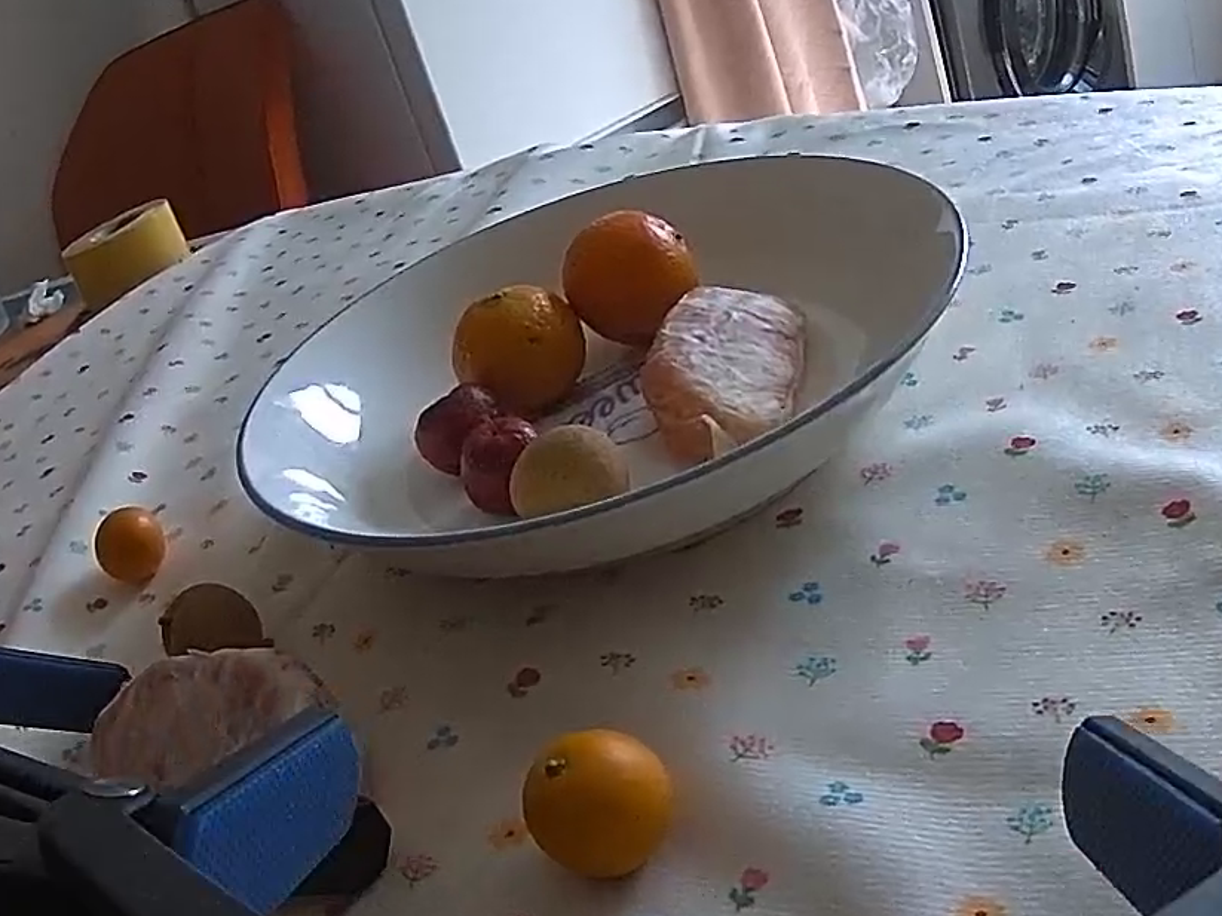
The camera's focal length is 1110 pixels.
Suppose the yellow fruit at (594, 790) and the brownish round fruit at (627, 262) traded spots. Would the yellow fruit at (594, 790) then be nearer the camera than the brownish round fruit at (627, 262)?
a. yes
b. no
b. no
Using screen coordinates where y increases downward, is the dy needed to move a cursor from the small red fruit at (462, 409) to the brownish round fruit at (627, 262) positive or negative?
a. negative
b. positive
a. negative
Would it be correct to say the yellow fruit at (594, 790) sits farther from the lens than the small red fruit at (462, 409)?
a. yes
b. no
b. no
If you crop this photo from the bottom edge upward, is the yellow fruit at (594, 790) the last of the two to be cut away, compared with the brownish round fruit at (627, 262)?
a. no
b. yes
a. no
